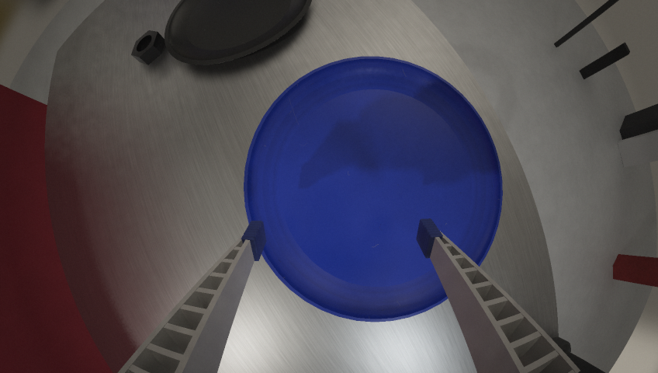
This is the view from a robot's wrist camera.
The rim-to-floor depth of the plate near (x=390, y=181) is 0.6 inches.
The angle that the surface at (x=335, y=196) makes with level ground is 0 deg.
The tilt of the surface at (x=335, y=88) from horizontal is 28 deg.
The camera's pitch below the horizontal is 85 deg.
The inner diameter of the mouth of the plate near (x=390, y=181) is 7.1 inches.
